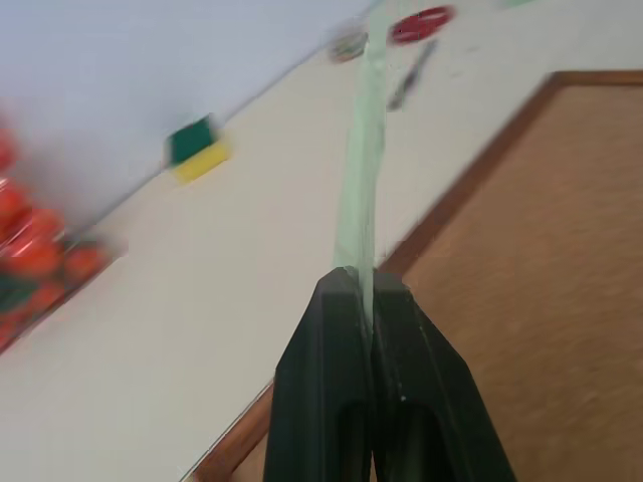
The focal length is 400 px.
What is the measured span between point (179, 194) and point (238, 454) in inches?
13.57

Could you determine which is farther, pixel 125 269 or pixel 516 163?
pixel 125 269

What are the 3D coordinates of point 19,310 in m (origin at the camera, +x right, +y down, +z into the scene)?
(-0.284, 0.063, 0.372)

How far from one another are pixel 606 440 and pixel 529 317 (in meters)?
0.059

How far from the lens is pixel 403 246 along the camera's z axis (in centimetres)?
25.5

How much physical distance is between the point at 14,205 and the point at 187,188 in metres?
0.170

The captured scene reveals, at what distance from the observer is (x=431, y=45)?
1.635 feet

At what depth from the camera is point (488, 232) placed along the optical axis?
23.8cm

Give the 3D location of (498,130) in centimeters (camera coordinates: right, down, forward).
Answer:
(14.6, -9.3, 32.1)

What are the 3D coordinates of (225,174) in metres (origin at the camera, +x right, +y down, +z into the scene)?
(-0.110, -0.081, 0.463)

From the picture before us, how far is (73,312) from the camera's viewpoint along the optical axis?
1.245 feet

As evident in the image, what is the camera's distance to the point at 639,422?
14.8 centimetres

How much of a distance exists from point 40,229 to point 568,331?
42.5 cm

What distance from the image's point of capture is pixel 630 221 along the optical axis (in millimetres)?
206

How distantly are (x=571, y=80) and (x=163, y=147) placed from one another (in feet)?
1.568

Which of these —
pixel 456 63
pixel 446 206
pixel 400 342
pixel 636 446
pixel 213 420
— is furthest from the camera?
pixel 456 63

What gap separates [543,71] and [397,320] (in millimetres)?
387

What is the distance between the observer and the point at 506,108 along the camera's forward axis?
338mm

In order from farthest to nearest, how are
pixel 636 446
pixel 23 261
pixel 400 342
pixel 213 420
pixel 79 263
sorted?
pixel 79 263, pixel 23 261, pixel 213 420, pixel 636 446, pixel 400 342

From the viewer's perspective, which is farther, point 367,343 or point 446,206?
point 446,206

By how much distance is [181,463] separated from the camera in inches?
8.68

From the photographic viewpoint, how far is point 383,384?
6.3 cm

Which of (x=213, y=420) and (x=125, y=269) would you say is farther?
(x=125, y=269)
